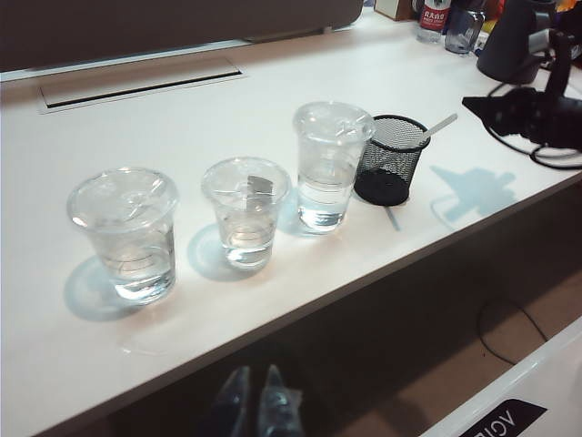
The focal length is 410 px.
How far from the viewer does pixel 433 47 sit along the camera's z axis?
1.091m

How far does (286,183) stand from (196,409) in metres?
0.858

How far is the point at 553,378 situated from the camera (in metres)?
0.400

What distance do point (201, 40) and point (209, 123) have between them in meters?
0.312

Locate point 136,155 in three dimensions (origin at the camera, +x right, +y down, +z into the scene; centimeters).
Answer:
(-25.1, -10.0, 64.2)

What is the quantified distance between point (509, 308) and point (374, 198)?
1072 millimetres

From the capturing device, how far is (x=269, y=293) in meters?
0.470

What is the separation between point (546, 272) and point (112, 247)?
1612mm

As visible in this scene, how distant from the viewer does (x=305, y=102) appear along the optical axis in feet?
2.668

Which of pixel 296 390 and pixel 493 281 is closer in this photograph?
pixel 296 390

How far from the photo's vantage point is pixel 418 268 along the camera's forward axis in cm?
151.2

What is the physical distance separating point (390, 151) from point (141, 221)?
32.1cm

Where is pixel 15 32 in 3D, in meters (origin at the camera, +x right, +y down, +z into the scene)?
(-0.500, -0.331, 0.727)

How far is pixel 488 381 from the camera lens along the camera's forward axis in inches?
47.51

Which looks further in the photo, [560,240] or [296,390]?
[560,240]

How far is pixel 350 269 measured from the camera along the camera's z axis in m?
0.505

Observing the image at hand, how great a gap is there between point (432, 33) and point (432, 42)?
2.6 cm

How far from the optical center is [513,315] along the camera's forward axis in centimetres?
138.9

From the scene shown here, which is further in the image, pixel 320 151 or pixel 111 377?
pixel 320 151

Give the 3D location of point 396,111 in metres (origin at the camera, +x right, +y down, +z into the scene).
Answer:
(0.194, -0.213, 0.816)

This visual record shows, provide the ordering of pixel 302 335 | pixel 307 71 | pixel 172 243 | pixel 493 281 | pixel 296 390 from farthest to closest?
pixel 493 281
pixel 302 335
pixel 296 390
pixel 307 71
pixel 172 243

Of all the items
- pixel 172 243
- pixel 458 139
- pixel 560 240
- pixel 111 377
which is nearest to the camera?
pixel 111 377

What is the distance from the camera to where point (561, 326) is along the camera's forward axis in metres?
1.370
